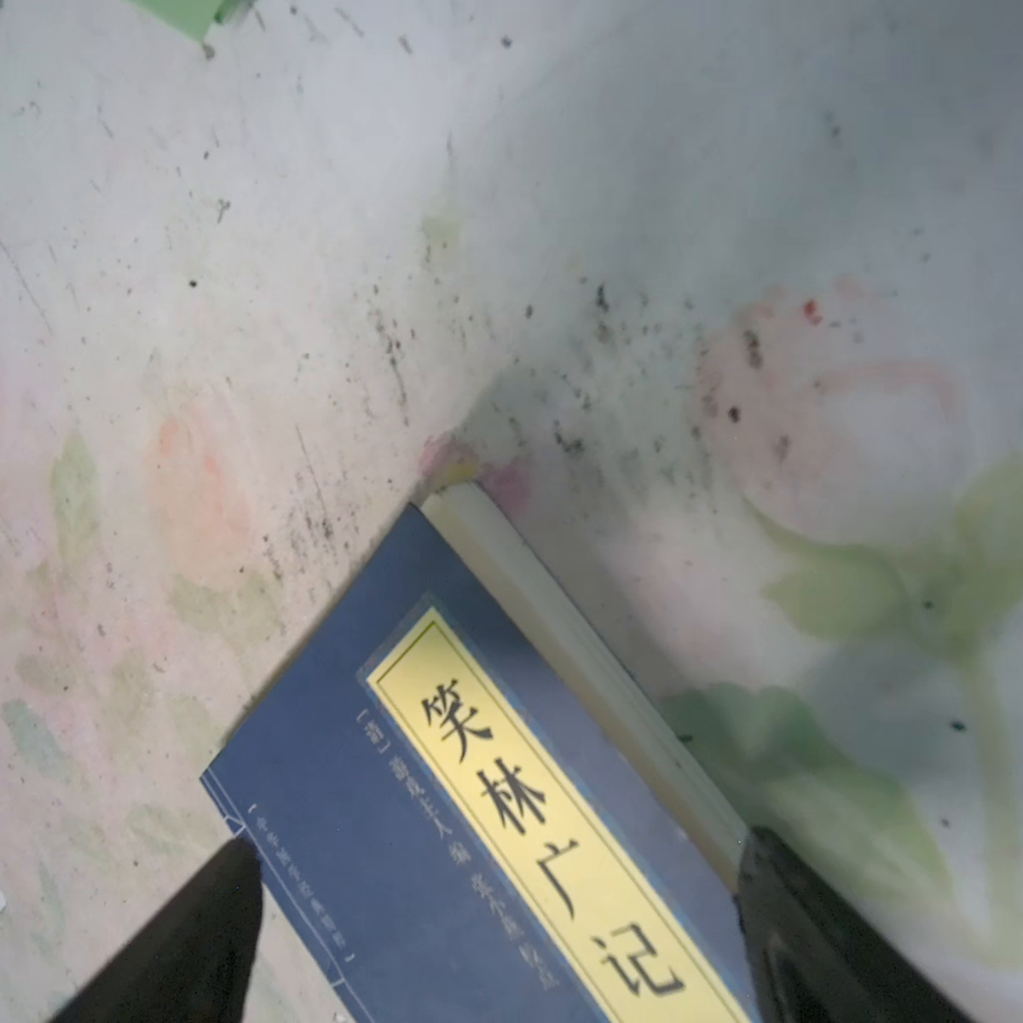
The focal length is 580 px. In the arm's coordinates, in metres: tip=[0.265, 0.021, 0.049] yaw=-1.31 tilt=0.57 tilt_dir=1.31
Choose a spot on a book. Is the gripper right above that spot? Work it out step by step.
Book: at (477, 812)
Where the gripper would land: (523, 808)
Gap right in the picture ≈ -0.011 m
Gap up in the picture ≈ -0.004 m
Picture right, in the arm's axes = (cos(yaw), sin(yaw)) = (cos(-1.31), sin(-1.31)) = (0.258, -0.966)
Picture up, in the arm's axes = (-sin(yaw), cos(yaw)) = (0.966, 0.258)
Move = gap right · picture right + gap up · picture up = -0.011 · (0.258, -0.966) + (-0.004) · (0.966, 0.258) = (-0.007, 0.010) m
Target = tip + move = (0.265, 0.021) + (-0.007, 0.010) = (0.258, 0.031) m
Length of the move = √((-0.007)² + 0.010²) = 0.012 m
Lined up (within 0.02 m)? 0.012 < 0.02, so yes
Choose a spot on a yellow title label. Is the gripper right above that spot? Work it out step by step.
Yellow title label: at (637, 961)
Where the gripper would land: (523, 808)
Gap right in the picture ≈ 0.022 m
Gap up in the picture ≈ -0.021 m
Picture right, in the arm's axes = (cos(yaw), sin(yaw)) = (cos(-1.31), sin(-1.31)) = (0.258, -0.966)
Picture up, in the arm's axes = (-sin(yaw), cos(yaw)) = (0.966, 0.258)
Move = gap right · picture right + gap up · picture up = 0.022 · (0.258, -0.966) + (-0.021) · (0.966, 0.258) = (-0.015, -0.027) m
Target = tip + move = (0.265, 0.021) + (-0.015, -0.027) = (0.250, -0.006) m
Length of the move = √((-0.015)² + (-0.027)²) = 0.031 m
Lined up (within 0.02 m)? 0.031 ≥ 0.02, so no
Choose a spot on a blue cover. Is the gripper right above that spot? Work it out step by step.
Blue cover: at (392, 914)
Where the gripper would land: (523, 808)
Gap right in the picture ≈ -0.034 m
Gap up in the picture ≈ -0.039 m
Picture right, in the arm's axes = (cos(yaw), sin(yaw)) = (cos(-1.31), sin(-1.31)) = (0.258, -0.966)
Picture up, in the arm's axes = (-sin(yaw), cos(yaw)) = (0.966, 0.258)
Move = gap right · picture right + gap up · picture up = -0.034 · (0.258, -0.966) + (-0.039) · (0.966, 0.258) = (-0.046, 0.023) m
Target = tip + move = (0.265, 0.021) + (-0.046, 0.023) = (0.219, 0.044) m
Length of the move = √((-0.046)² + 0.023²) = 0.051 m
Lined up (within 0.02 m)? 0.051 ≥ 0.02, so no
